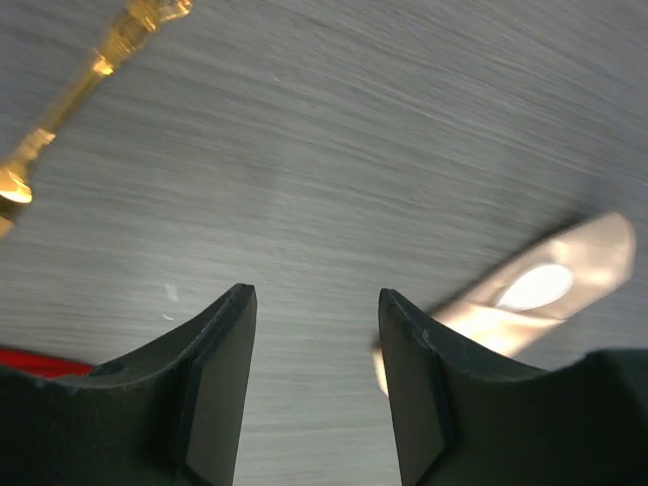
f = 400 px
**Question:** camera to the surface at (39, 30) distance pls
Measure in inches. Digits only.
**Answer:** 7.5

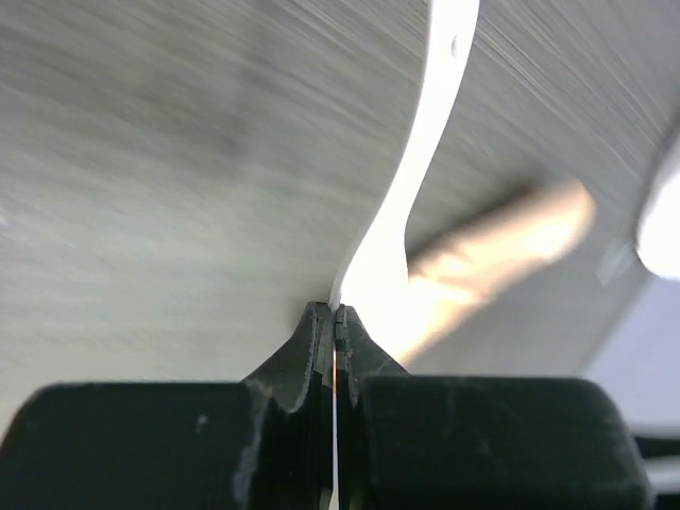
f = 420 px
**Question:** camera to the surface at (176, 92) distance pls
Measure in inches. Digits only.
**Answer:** 6.6

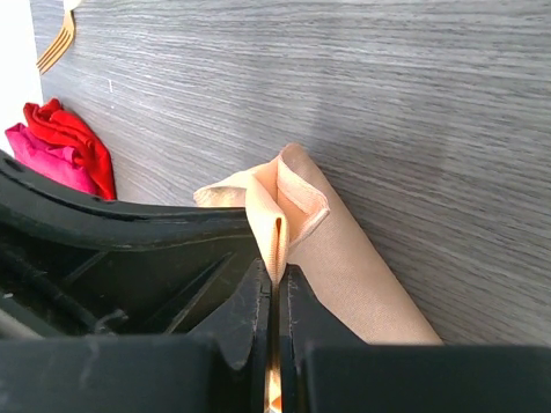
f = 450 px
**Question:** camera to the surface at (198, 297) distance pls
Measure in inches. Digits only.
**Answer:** 6.7

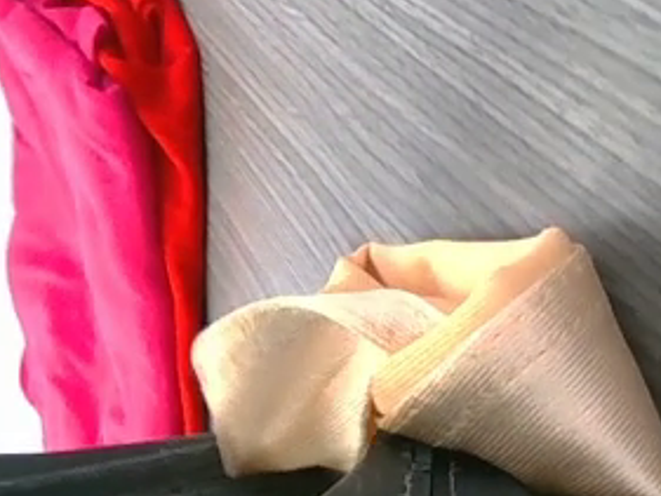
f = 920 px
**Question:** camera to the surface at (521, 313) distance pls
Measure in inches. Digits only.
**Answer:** 4.0

